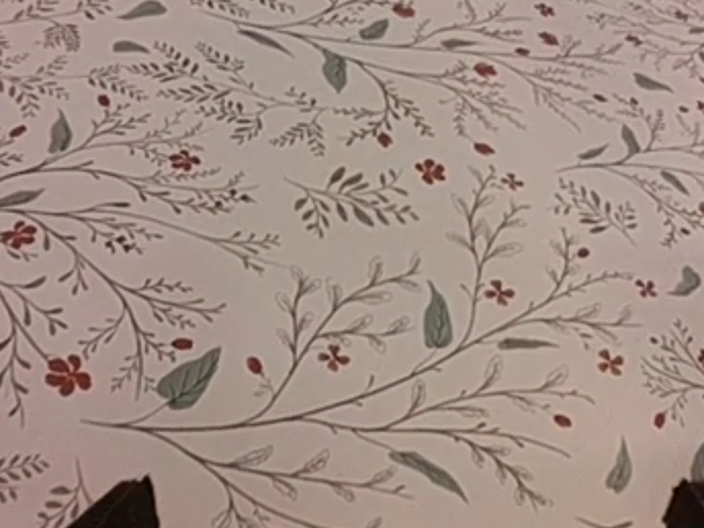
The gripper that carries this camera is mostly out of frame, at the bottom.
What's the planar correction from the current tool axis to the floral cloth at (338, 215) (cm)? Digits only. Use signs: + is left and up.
[3.6, -7.6]
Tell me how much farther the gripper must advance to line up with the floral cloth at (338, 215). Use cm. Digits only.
23.0
